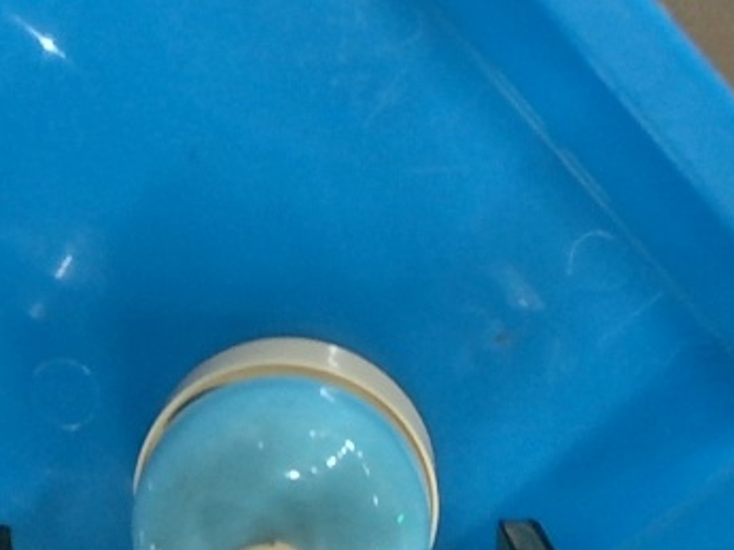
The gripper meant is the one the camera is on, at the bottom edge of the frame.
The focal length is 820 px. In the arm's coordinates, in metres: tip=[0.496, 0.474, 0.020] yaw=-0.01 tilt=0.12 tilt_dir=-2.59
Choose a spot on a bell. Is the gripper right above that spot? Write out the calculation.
Bell: at (287, 495)
Spot straight below the gripper: (253, 538)
Error right in the image ≈ 0.008 m
Error up in the image ≈ 0.015 m
Image right, in the arm's axes = (cos(yaw), sin(yaw)) = (cos(-0.01), sin(-0.01)) = (1.000, -0.010)
Image up, in the arm's axes = (-sin(yaw), cos(yaw)) = (0.010, 1.000)
Move = error right × image right + error up × image up = 0.008 × (1.000, -0.010) + 0.015 × (0.010, 1.000) = (0.008, 0.015) m
Goal = tip + move = (0.496, 0.474) + (0.008, 0.015) = (0.504, 0.489) m
Length of the move = √(0.008² + 0.015²) = 0.017 m
Lined up (within 0.02 m)? 0.017 < 0.02, so yes
